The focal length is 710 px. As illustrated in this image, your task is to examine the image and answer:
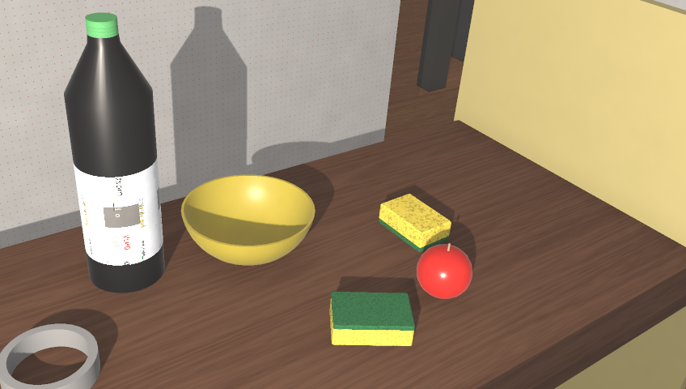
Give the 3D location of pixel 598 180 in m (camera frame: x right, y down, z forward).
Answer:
(0.390, -0.022, 1.083)

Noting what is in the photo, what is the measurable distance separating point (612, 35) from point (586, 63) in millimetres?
61

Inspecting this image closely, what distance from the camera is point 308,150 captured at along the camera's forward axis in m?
1.409

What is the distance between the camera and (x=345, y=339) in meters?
0.769

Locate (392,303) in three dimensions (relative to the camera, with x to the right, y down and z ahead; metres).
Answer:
(0.056, 0.122, 0.795)

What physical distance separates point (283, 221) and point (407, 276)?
0.181 metres

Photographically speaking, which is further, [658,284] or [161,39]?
[161,39]

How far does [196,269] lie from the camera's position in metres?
0.868

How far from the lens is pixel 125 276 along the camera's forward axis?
2.655 ft

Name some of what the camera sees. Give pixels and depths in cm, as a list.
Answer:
- sponge (414, 222): 93.7 cm
- bottle (115, 162): 73.2 cm
- bowl (247, 218): 95.2 cm

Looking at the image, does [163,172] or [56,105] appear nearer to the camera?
[56,105]

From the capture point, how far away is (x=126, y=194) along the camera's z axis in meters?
0.755

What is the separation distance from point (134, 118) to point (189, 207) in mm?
201

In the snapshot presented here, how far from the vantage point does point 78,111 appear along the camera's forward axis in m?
0.704

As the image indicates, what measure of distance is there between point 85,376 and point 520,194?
678 mm

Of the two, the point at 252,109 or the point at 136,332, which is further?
the point at 252,109

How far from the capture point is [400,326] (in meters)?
0.764

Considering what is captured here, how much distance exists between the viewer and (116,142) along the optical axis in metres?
0.721
